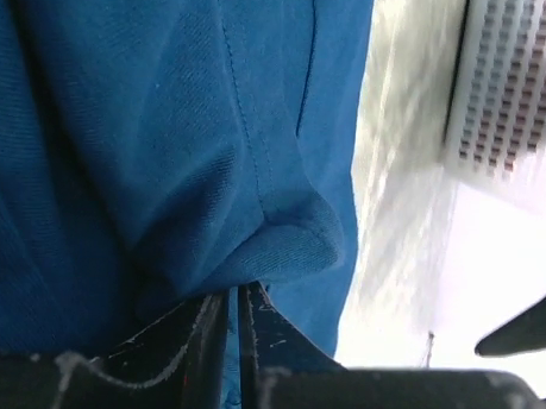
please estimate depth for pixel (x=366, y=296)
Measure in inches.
Around 13.4 in.
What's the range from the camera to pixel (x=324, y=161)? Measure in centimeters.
That's 18.6 cm.
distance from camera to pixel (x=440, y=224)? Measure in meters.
About 0.587 m from the camera.
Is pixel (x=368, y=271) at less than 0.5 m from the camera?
yes
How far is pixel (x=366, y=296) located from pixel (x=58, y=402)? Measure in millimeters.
That's roughly 326 mm.
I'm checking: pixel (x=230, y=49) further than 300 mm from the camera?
no
